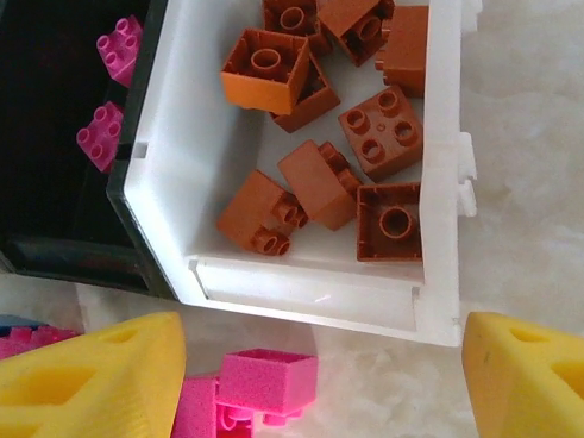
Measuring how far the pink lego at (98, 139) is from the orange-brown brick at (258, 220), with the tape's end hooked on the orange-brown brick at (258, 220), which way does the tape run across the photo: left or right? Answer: left
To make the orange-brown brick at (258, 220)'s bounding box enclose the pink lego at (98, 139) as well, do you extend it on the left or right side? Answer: left
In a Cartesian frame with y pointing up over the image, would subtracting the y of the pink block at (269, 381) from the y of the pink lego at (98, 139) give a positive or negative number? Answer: positive
